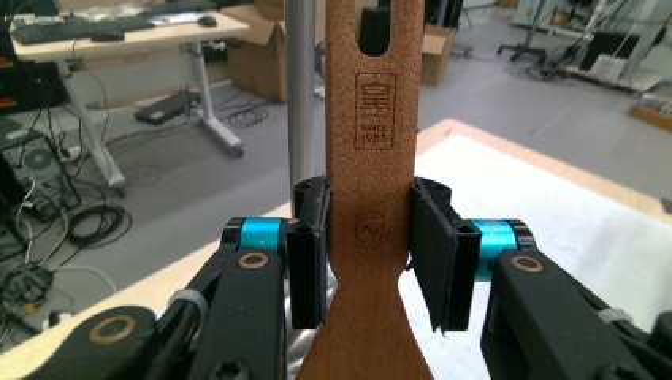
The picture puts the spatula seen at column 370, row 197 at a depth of 91 mm.
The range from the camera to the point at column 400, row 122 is 90 mm.
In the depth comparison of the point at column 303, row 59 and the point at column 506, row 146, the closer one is the point at column 303, row 59.
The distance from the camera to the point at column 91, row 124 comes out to 1604 mm.
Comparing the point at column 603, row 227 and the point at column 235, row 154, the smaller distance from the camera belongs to the point at column 603, row 227.
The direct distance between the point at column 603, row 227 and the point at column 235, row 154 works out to 1614 mm.
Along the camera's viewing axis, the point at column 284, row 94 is 2353 mm out.
